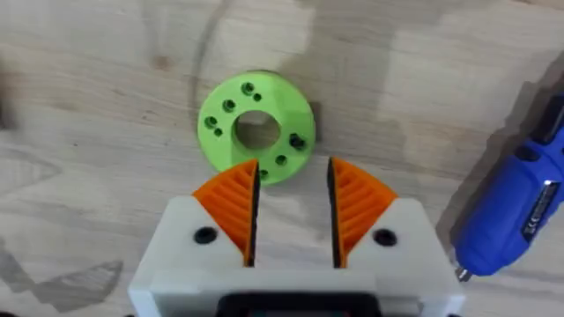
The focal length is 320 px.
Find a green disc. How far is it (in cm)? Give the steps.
Location: (257, 91)
Edges: (201, 108), (314, 142)
Size in the image = √((314 - 201)² + (142 - 108)²) = 118 px
True size ≈ 8.7 cm
Depth = focal length · true size / size in the image = 320 · 8.7 / 118 = 23.6 cm
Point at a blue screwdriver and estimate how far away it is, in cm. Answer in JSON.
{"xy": [520, 201], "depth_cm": 23.3}
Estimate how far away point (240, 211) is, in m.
0.167
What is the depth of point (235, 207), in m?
0.169
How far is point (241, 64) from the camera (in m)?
0.242
